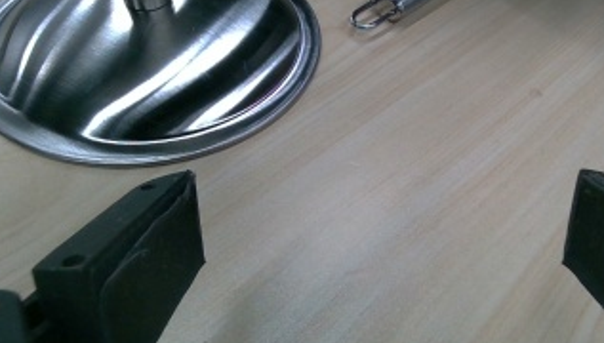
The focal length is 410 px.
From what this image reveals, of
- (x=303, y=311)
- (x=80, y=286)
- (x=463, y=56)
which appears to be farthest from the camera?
(x=463, y=56)

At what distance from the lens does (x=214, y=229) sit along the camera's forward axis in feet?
0.464

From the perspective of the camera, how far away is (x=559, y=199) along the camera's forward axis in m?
0.150

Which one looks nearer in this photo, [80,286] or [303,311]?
[80,286]

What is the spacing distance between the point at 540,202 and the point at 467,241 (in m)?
0.036

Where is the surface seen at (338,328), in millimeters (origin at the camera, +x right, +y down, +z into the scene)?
(11, 47, 124)

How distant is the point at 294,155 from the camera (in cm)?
15.9

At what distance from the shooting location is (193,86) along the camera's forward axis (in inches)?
6.65

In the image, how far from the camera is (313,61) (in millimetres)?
185

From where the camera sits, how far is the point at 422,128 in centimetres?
16.8

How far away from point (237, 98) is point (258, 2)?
0.198 feet

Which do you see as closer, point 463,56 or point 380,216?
point 380,216

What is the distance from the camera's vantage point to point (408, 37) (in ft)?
0.659

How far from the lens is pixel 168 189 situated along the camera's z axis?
0.277ft

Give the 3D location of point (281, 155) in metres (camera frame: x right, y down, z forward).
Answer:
(-0.008, -0.006, 0.159)

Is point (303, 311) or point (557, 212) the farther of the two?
point (557, 212)

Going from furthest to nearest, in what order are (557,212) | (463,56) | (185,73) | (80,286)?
(463,56) → (185,73) → (557,212) → (80,286)

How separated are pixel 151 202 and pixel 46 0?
165 mm

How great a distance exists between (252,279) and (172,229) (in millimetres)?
55

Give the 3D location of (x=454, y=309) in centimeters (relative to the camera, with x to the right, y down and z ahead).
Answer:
(4.8, 4.4, 12.7)

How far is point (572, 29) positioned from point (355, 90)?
13.6 cm

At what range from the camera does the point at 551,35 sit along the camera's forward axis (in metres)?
0.207
